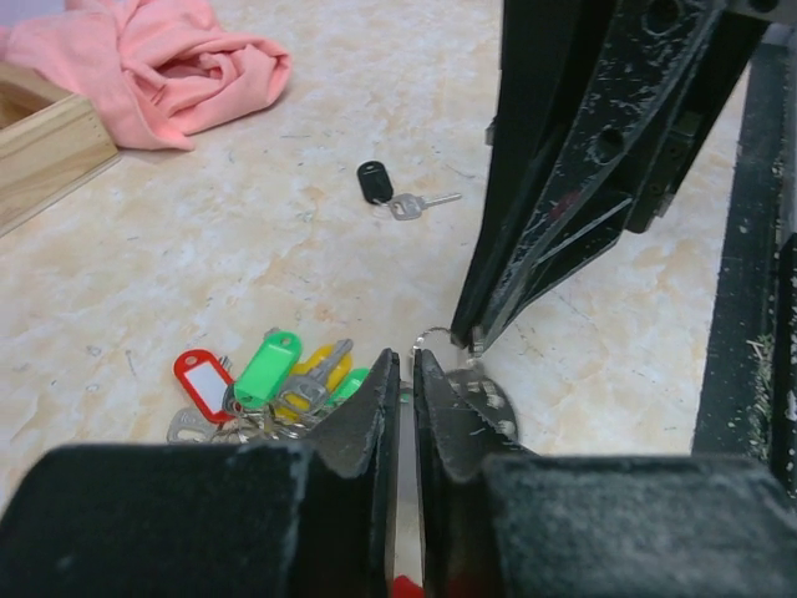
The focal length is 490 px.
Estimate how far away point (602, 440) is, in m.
0.24
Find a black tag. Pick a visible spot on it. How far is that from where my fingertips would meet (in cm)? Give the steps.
Where the fingertips would meet: pixel (407, 362), depth ≈ 14.9 cm
Black tag: pixel (371, 175), depth ≈ 36.3 cm
Forward = object depth − fingertip depth = 36.3 − 14.9 = 21.4 cm
Right of the fingertips ≈ -2.6 cm
Down from the fingertips ≈ -11.2 cm
Total distance = √(forward² + right² + down²) = √(21.4² + (-2.6)² + (-11.2)²) = 24.3 cm
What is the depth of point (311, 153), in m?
0.39
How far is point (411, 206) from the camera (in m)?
0.35
